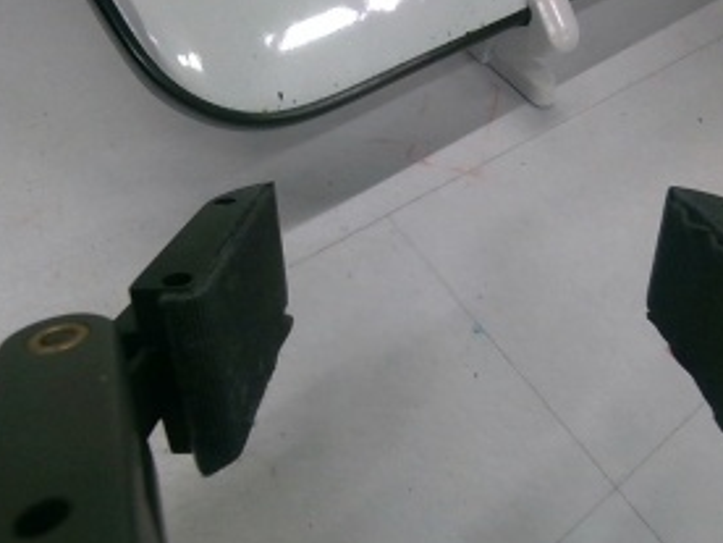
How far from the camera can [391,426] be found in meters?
0.13

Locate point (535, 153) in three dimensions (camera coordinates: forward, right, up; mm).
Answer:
(178, 56, 38)

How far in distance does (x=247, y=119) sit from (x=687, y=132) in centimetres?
14.8

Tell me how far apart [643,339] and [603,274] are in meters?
0.02

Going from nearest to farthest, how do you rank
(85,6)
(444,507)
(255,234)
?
(255,234), (444,507), (85,6)

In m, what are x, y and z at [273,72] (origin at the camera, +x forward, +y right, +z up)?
(0.139, -0.020, 0.047)

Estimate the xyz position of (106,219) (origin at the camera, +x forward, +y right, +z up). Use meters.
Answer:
(0.163, -0.068, 0.014)

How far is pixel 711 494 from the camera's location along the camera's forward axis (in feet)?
0.41

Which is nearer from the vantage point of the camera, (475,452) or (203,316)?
(203,316)

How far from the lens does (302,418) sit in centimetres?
13.5

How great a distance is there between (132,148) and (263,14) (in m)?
0.06

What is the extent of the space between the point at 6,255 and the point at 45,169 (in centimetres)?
2.9

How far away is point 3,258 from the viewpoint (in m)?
0.16

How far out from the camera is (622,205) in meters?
0.17

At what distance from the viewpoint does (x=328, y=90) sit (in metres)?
0.14

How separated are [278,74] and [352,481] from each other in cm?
9.6

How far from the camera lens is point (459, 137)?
18.1cm

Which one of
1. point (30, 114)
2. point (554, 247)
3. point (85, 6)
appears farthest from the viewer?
point (85, 6)

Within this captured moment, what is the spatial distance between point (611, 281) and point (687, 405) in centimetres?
3.9

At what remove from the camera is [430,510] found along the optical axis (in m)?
0.12

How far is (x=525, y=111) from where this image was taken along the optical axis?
0.19m

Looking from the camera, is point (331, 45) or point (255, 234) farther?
point (331, 45)

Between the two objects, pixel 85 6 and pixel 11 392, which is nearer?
pixel 11 392
